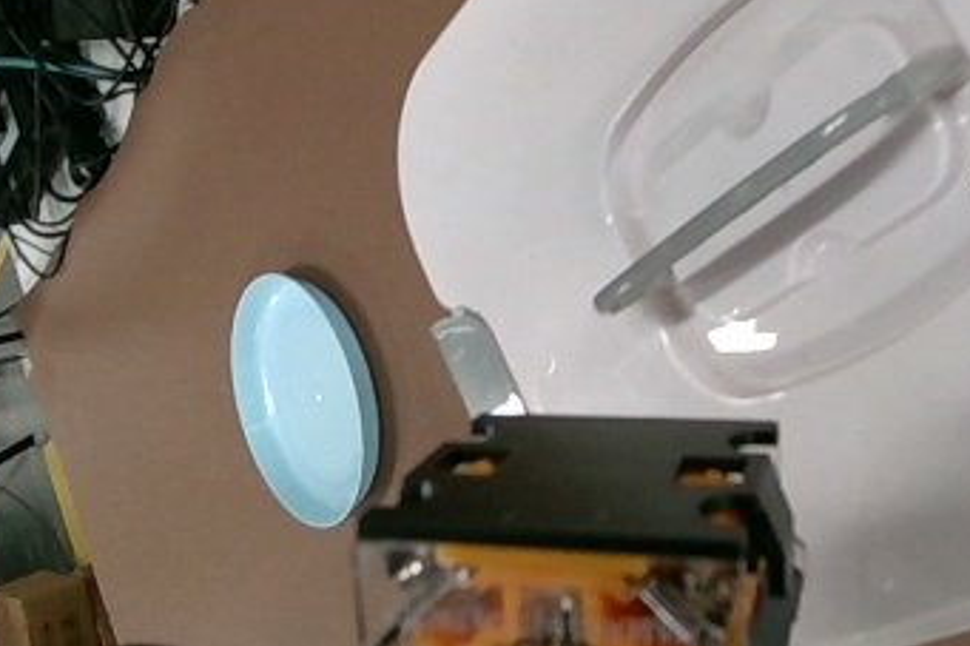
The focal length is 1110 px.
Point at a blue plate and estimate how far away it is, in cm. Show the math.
Position in the image: (305, 391)
Opposite edges: (275, 275), (337, 521)
Size in pixels = sqrt((337 - 275)^2 + (521 - 275)^2) = 254 px
Actual size: about 18.0 cm
Distance = focal length * actual size / size in pixels = 1110 * 18.0 / 254 = 78.7 cm
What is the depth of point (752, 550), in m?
0.106
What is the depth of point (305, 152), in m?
0.754
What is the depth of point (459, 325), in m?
0.393
